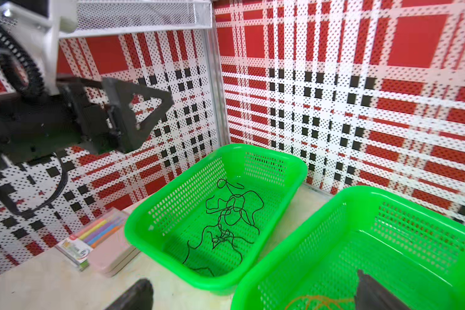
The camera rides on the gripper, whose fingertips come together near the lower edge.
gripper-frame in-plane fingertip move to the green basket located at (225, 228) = left: 6.4cm; down: 23.1cm
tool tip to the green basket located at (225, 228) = 40.4cm
